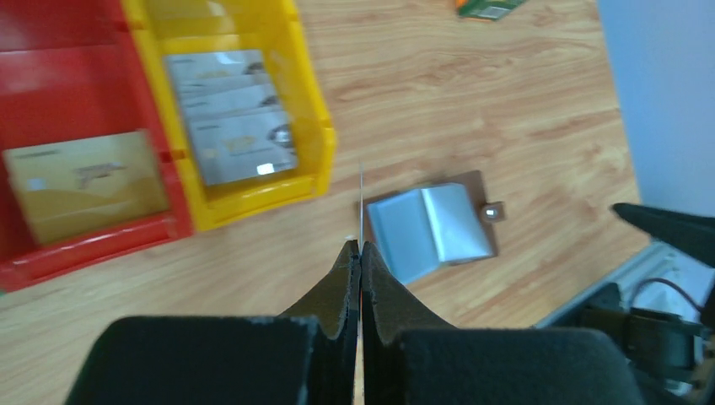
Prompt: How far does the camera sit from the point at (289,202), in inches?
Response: 12.8 inches.

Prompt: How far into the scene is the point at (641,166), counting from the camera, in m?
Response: The camera is 0.697 metres from the point at (641,166).

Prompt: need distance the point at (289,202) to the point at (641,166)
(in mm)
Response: ~711 millimetres

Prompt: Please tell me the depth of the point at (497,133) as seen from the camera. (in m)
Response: I'd say 0.500 metres.

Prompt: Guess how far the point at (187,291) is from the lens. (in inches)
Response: Maybe 12.3 inches.

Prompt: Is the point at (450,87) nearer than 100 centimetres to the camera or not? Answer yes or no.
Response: Yes.

